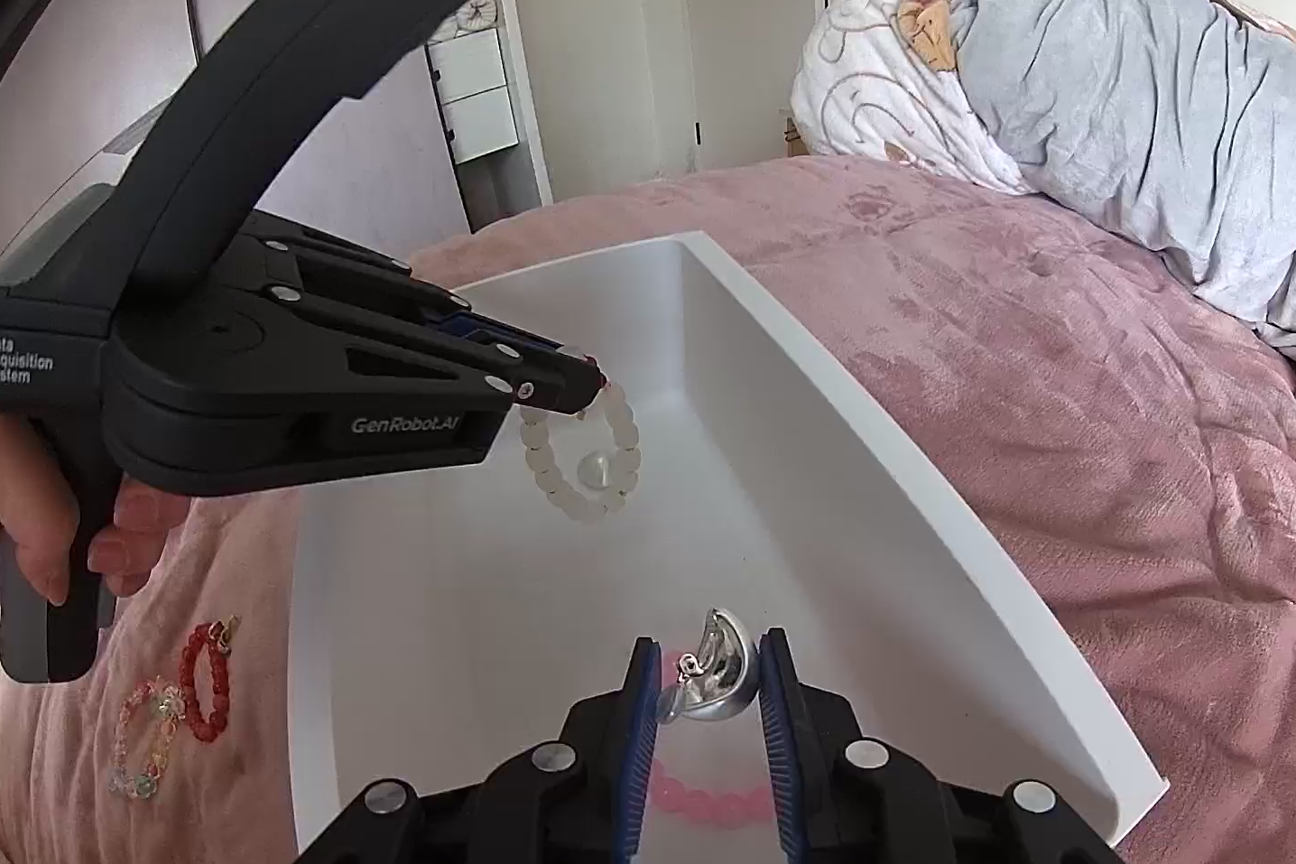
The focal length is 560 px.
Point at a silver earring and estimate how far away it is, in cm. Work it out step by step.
Pixel: (717, 672)
Endpoints: (679, 658), (750, 703)
Apparent span = √((750 - 679)² + (703 - 658)²) = 84 px
Physical span ≈ 1.8 cm
Depth = focal length · physical span / apparent span = 560 · 1.8 / 84 = 12.0 cm
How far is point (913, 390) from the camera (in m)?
0.322
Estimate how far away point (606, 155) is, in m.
1.975
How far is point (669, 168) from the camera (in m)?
2.166
